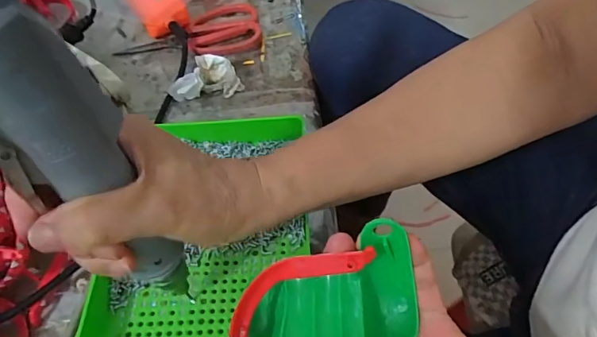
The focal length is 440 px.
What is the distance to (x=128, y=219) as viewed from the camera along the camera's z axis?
0.192 m

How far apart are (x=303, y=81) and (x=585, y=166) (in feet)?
0.882

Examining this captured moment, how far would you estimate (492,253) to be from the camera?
1.689ft

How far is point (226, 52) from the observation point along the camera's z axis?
485mm

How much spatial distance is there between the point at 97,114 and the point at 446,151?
0.203 m

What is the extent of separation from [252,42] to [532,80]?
11.88 inches

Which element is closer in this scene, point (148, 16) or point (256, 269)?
point (256, 269)

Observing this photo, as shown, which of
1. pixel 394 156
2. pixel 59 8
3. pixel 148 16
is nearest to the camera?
pixel 394 156

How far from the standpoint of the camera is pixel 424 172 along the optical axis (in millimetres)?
286

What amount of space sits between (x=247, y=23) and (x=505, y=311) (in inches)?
16.56

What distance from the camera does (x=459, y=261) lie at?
0.551m

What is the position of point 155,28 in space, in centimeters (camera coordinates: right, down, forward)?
(-16.3, -16.1, 50.9)

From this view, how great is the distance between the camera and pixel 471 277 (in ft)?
1.696

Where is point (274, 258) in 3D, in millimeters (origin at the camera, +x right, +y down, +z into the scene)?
(-18, 67, 328)

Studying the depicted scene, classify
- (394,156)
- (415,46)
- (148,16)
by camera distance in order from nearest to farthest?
1. (394,156)
2. (415,46)
3. (148,16)

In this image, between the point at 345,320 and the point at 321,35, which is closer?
the point at 345,320

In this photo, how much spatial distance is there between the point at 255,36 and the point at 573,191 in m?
0.350

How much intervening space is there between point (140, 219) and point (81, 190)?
0.028 m

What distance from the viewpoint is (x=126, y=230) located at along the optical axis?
193 millimetres

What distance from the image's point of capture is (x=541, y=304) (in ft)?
1.125

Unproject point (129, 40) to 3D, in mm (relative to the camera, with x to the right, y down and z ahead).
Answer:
(-203, -154, 532)

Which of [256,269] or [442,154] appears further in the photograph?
[256,269]

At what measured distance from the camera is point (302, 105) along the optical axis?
441mm
